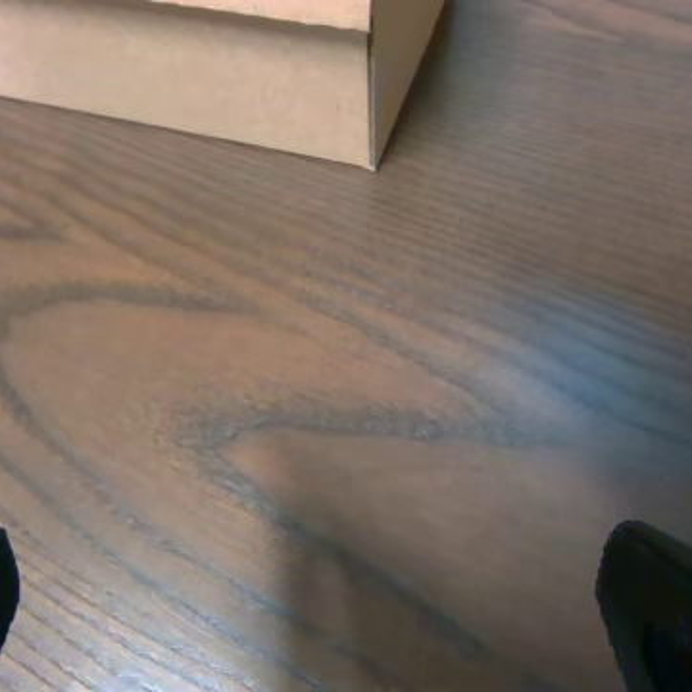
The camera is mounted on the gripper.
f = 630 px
The arm's lateral step to align the jaws with the box at pixel column 270, row 74 is 0.01m left.
In the pointing direction, the distance still to close between the jaws and the box at pixel column 270, row 74 is 0.16m.
